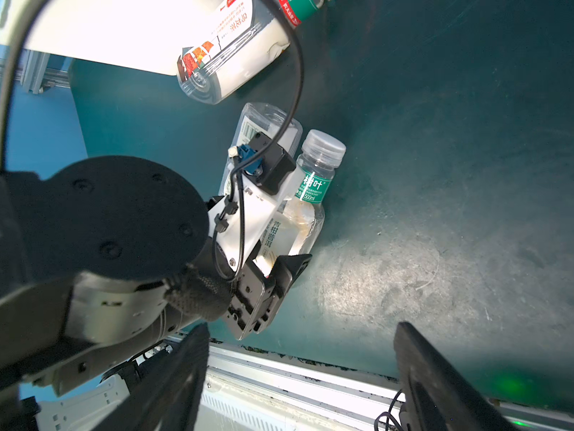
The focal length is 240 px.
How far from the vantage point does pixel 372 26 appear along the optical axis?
0.21m

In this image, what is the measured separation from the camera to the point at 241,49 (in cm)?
23.9

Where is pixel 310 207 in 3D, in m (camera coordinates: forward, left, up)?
(0.245, -0.024, 0.009)

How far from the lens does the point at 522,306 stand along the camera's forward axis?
18.6 centimetres

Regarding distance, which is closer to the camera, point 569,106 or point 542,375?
point 569,106

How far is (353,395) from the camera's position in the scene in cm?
30.5

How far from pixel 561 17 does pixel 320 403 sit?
43.3 centimetres

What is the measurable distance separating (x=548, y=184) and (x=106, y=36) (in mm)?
439

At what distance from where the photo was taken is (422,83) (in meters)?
0.20

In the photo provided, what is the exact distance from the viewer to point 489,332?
20.4 centimetres

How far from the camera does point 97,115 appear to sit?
64.6 centimetres

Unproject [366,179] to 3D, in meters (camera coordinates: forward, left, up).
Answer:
(0.241, -0.082, 0.036)

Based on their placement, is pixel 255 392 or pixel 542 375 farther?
pixel 255 392

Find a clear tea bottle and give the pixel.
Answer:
(311, 186)

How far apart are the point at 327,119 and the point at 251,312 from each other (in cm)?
19.3

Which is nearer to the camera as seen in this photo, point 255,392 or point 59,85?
point 255,392

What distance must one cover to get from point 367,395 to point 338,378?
0.04 meters

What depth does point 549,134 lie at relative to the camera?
15.6 centimetres
